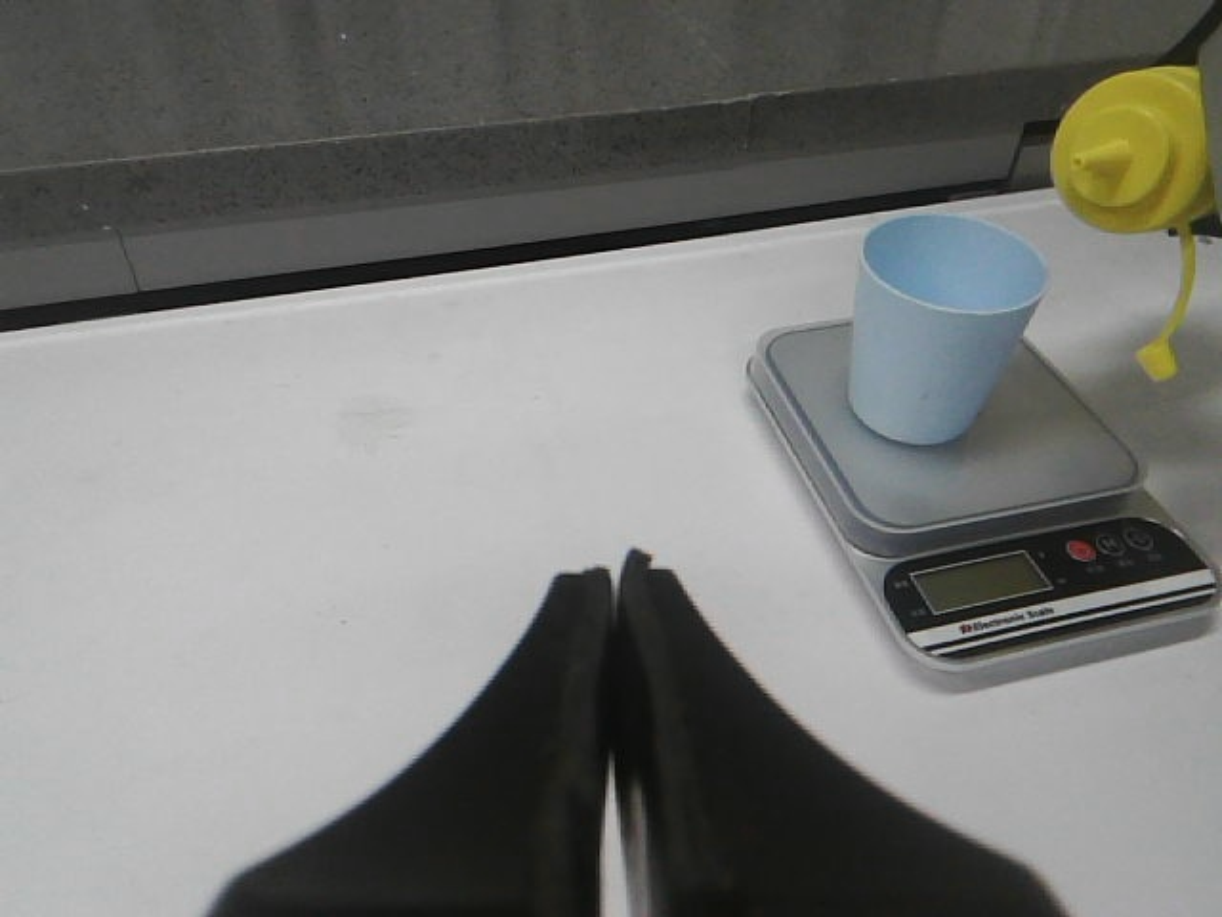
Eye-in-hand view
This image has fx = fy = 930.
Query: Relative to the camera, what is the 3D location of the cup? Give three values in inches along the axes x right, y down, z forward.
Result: (6.0, -2.3, 16.8)
